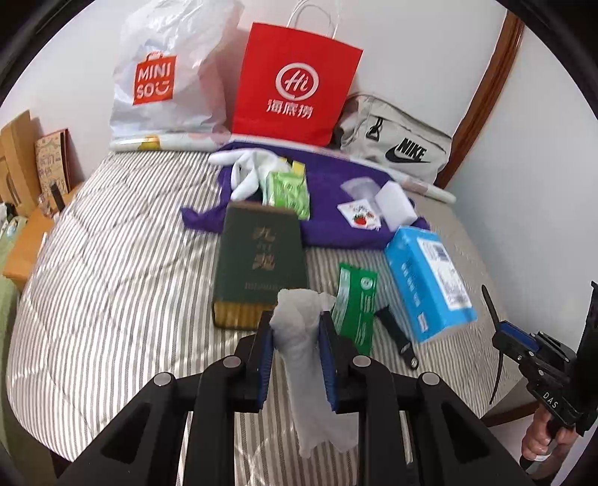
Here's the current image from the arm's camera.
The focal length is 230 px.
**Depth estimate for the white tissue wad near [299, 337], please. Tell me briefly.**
Depth: 100 mm.

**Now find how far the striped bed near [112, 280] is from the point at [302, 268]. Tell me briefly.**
approx 214 mm

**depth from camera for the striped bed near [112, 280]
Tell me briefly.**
That's 199 mm.

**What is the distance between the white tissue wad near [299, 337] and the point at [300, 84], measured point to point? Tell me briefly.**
About 467 mm, straight-line.

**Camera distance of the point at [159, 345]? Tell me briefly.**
That's 180 mm.

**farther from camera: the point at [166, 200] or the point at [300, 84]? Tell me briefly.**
The more distant is the point at [300, 84].

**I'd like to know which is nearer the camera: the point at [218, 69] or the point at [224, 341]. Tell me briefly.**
The point at [224, 341] is the nearer one.

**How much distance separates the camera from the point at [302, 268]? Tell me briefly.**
Close to 202 mm.

